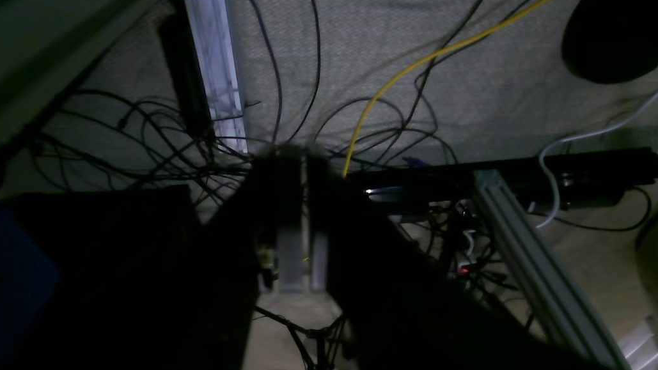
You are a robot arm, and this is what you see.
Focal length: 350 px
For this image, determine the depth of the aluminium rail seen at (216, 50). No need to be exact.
approximately 53 cm
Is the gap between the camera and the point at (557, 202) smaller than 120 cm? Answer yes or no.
yes
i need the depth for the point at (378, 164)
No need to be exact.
approximately 76 cm
